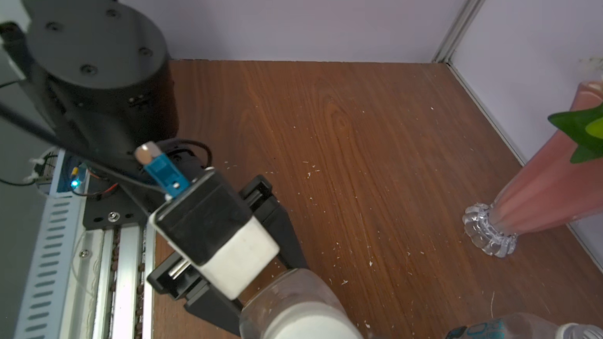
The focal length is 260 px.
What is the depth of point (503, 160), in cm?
57.5
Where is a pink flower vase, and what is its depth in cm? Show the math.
Position in the image: (555, 192)
Edge pixels: (544, 145), (572, 220)
Apparent size = √((572 − 544)² + (220 − 145)²) = 80 px
Real size ≈ 9.8 cm
Distance from the camera = focal length × real size / apparent size = 260 × 9.8 / 80 = 31.9 cm
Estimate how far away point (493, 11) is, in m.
0.60
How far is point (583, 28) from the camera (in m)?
0.45
